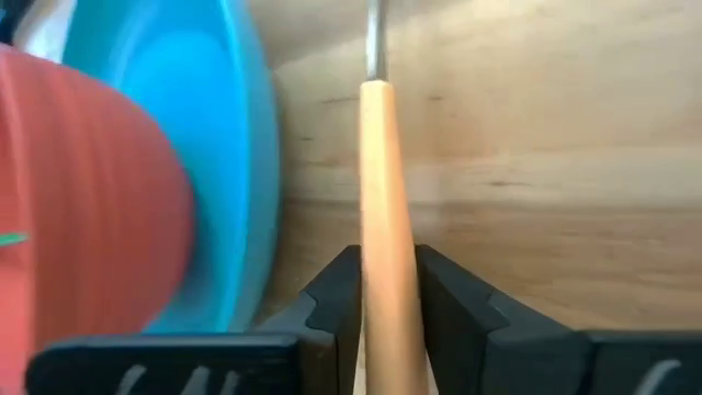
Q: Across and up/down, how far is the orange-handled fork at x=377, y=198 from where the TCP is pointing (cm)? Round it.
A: left 0 centimetres, up 2 centimetres
